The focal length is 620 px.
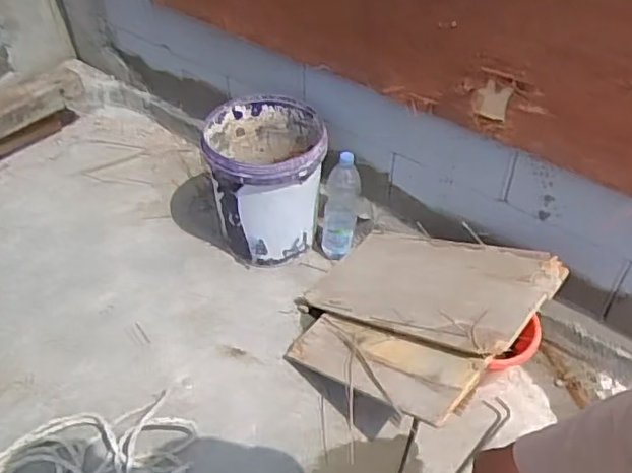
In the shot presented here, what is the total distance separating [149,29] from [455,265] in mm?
1127

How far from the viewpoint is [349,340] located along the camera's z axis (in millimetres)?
1335

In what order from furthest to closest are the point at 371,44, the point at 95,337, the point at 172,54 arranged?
the point at 172,54 > the point at 95,337 > the point at 371,44

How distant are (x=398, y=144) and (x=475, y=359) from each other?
563 mm

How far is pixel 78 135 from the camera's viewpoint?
1.94m

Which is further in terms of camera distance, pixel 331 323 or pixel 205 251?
pixel 205 251

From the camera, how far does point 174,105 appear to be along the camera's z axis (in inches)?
75.01

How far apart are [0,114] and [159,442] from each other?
1.09m

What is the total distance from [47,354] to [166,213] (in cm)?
50.1

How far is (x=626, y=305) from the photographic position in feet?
4.26

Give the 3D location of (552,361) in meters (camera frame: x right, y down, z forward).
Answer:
(0.544, 0.289, 1.423)

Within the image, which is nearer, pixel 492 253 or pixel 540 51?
pixel 540 51

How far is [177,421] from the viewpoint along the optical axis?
1.21m

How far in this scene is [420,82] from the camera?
128.2 cm

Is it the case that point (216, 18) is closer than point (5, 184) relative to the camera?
Yes

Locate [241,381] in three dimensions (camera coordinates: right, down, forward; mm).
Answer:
(-165, 321, 1369)

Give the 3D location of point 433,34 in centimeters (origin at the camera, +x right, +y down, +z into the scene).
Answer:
(23.0, -39.8, 121.4)

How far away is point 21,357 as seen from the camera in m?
1.38

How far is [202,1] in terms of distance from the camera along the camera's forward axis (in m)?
1.53

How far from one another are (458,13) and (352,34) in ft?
0.81

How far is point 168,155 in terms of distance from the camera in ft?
6.18

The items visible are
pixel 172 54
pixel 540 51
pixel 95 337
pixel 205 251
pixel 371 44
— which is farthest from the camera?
pixel 172 54

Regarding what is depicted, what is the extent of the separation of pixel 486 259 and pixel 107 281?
0.93 meters
